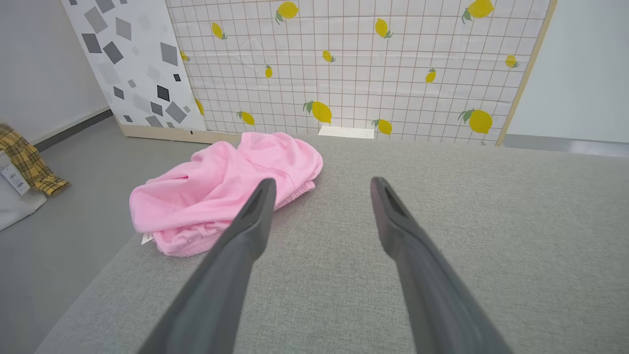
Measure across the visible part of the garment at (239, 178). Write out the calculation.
Actual span: about 23.7 cm
Opposite edges: (149, 232), (303, 141)
Apparent span = sqrt((303 - 149)^2 + (232 - 141)^2) = 179 px
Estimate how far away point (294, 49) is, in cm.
84.0
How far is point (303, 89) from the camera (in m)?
0.919
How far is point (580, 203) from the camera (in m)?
0.282
